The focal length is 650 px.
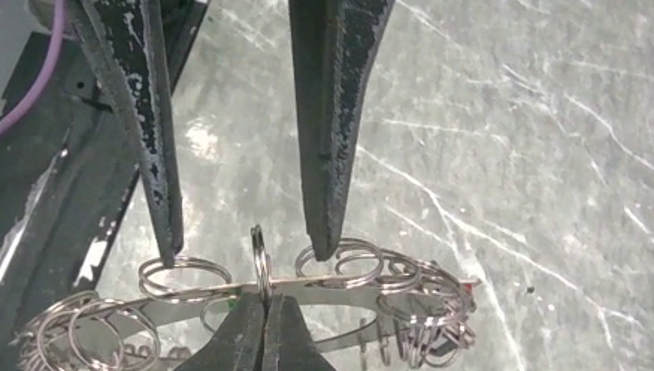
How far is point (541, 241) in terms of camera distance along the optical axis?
495 mm

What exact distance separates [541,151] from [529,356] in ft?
0.532

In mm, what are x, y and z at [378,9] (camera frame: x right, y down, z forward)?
(10, -34, 130)

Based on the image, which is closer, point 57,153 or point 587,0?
point 57,153

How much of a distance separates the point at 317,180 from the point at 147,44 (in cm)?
4.7

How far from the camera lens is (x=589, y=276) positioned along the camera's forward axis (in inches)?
19.17

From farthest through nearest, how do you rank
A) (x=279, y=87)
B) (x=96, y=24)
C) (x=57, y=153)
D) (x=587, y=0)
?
(x=587, y=0)
(x=279, y=87)
(x=57, y=153)
(x=96, y=24)

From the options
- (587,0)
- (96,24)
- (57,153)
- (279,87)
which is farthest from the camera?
(587,0)

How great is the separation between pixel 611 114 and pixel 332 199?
18.20 inches

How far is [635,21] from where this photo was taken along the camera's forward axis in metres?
0.577

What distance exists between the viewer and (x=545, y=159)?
1.710ft

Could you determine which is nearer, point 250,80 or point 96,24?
point 96,24

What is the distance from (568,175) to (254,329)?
17.68 inches

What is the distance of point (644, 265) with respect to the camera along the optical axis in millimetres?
493

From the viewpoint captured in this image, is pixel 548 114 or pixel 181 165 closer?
pixel 181 165

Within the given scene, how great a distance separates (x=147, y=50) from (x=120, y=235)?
1.233ft

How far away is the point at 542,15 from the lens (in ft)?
1.880

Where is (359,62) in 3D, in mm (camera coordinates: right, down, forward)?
(6, -25, 133)

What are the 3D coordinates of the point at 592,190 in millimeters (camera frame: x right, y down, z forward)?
(205, 5, 514)

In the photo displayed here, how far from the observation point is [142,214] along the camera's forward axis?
0.481m

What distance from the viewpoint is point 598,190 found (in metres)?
0.514

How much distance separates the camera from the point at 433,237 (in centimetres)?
49.0

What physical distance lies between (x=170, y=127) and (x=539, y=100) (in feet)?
1.510
